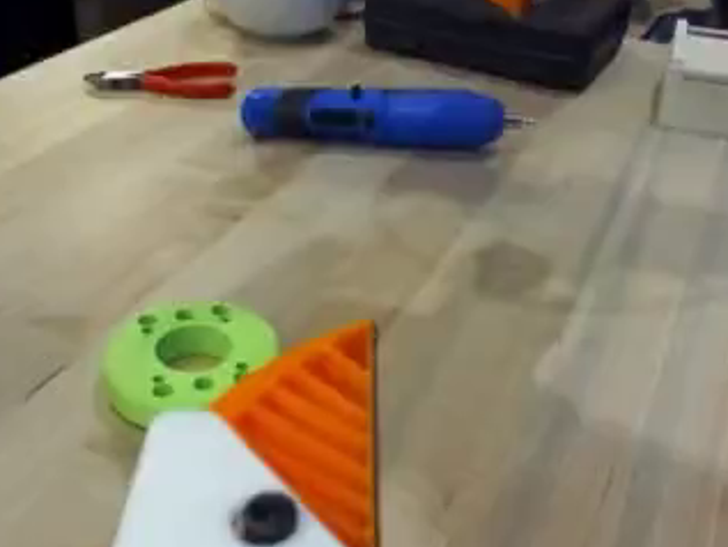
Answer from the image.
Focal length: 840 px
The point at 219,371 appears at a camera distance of 0.407m.
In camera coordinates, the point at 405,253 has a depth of 0.543m.
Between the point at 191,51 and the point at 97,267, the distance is 0.389m.
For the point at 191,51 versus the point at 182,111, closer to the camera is the point at 182,111.
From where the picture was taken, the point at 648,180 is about 0.648m away.
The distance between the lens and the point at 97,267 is 0.515m.
